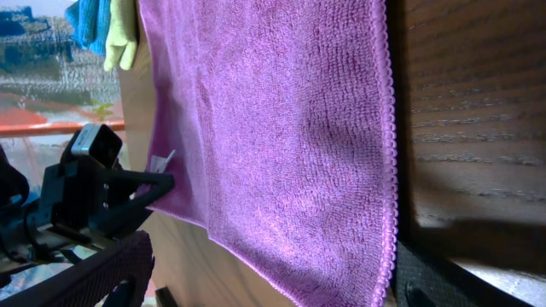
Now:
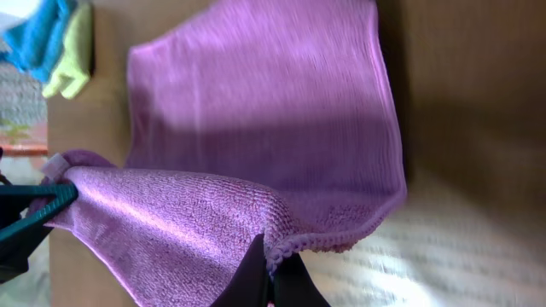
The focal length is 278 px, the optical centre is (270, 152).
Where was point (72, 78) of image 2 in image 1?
[122, 47]
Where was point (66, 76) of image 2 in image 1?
[116, 45]
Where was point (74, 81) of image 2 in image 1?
[125, 50]
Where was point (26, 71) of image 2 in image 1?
[87, 46]
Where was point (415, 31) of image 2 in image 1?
out of view
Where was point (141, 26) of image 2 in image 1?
out of view
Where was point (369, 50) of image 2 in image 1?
out of view
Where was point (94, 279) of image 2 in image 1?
[162, 237]
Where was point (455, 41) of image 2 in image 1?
out of view
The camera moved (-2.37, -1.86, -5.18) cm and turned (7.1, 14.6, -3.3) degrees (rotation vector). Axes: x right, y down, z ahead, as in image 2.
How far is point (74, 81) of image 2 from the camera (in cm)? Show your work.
Same point in image 1: (125, 50)
Lens distortion: small
With the camera's turn undone = (125, 50) rotated by (-7.1, -14.6, 3.3) degrees = (35, 61)
Disparity in x = 35 - 74 = -39 px
Pixels from centre = 35 - 270 = -235 px
Depth = (focal length · move right - pixels from centre · move ahead) / disparity = (278 · (-2.37) - (-235) · (-5.18)) / (-39) = (-658.86 - 1217.3) / (-39) = -1876.16 / (-39) = 48.1 cm
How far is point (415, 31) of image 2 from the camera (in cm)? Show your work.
Same point in image 1: out of view, so can't triangulate
Estimated depth ≈ 12.7 cm
